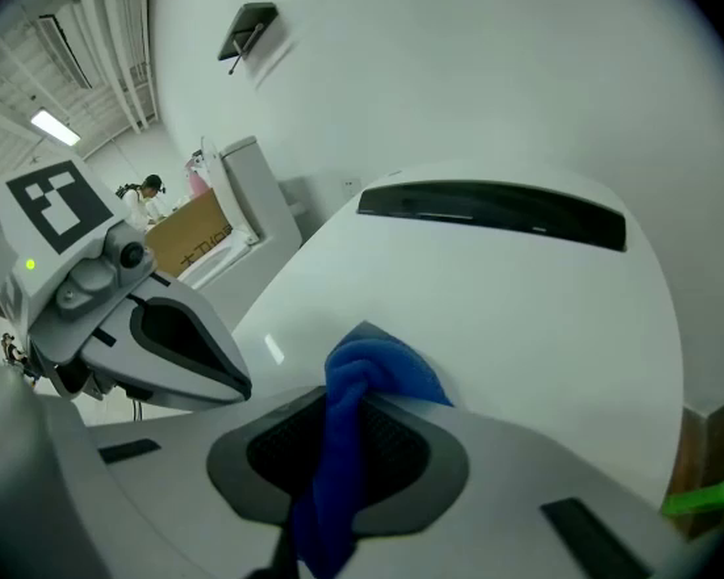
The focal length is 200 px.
### The blue cloth at (365, 368) vs the surface at (390, 408): is the first one farther from the camera?
A: No B: Yes
B

### The surface at (443, 146) vs the surface at (310, 293): is the first one farther from the camera?
A: Yes B: No
A

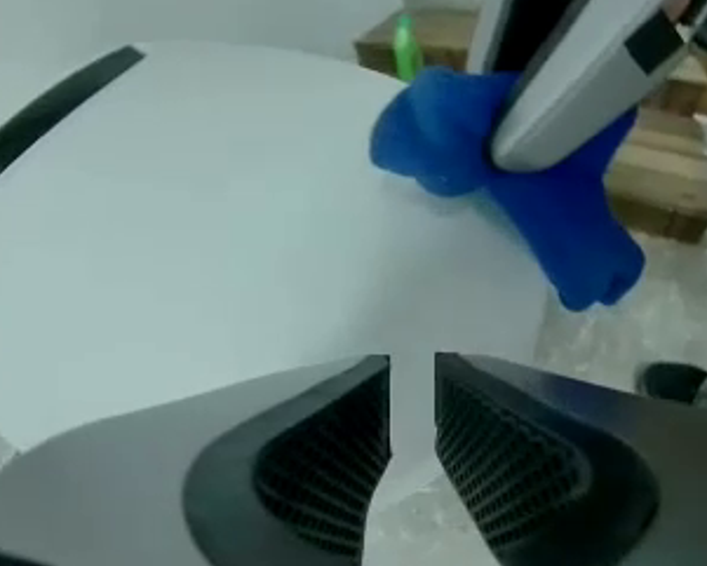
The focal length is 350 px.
### The surface at (355, 45) vs the cloth at (473, 160): is the first one farther from the camera?
A: Yes B: No
A

### The surface at (470, 31) vs the surface at (106, 66): is the first one farther from the camera?
A: Yes B: No
A

